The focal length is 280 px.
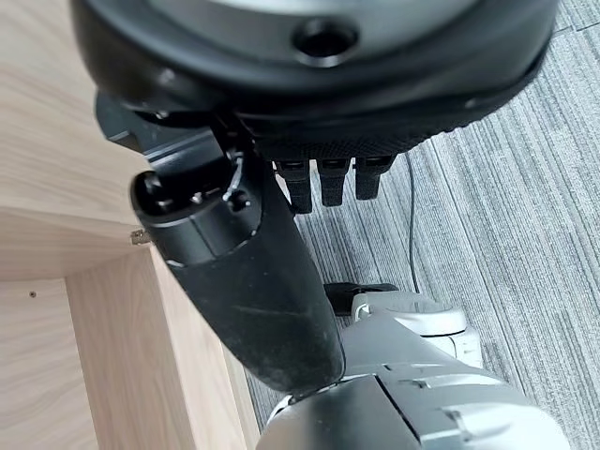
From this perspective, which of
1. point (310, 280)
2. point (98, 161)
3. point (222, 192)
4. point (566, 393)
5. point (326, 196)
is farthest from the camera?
point (566, 393)

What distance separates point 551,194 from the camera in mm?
528

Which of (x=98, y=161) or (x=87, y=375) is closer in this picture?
(x=98, y=161)

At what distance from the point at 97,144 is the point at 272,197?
0.263m

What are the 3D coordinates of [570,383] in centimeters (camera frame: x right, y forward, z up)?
(50.2, 50.8, -27.5)

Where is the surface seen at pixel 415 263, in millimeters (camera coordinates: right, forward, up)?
(242, 578, -59)

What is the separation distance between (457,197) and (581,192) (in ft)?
0.701

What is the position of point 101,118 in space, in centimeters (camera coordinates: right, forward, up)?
(-3.8, 5.4, 2.2)

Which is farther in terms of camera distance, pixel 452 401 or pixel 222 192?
pixel 452 401

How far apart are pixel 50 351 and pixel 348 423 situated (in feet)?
2.264

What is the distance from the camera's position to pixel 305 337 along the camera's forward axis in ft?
0.289

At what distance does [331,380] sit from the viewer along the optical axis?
117 mm

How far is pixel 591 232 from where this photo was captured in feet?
1.678

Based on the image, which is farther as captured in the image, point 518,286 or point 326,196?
point 518,286

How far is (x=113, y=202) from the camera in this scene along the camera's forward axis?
0.353m

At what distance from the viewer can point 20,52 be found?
6.21 inches

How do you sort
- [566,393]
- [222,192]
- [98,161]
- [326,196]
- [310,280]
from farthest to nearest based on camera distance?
[566,393]
[98,161]
[326,196]
[310,280]
[222,192]

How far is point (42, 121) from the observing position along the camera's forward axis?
8.16 inches

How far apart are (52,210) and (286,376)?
0.357 m

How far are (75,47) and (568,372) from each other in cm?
80.9

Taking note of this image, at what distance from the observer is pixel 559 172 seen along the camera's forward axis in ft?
1.728

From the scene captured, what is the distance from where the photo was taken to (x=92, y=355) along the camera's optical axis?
61.6 cm

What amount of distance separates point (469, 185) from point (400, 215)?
142 millimetres
